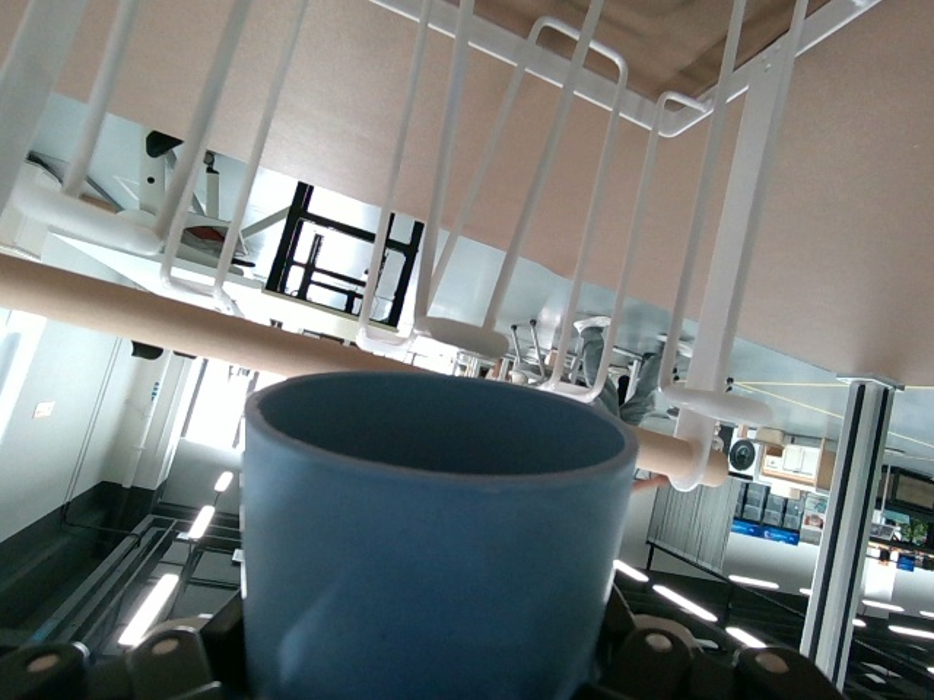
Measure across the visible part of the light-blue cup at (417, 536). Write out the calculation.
Physical size ≈ 6.3 cm
Endpoints: (244, 536), (620, 536)
Apparent size = 620 - 244 = 376 px
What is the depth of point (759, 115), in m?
0.215
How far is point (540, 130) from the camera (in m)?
0.319
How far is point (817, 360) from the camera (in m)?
0.696
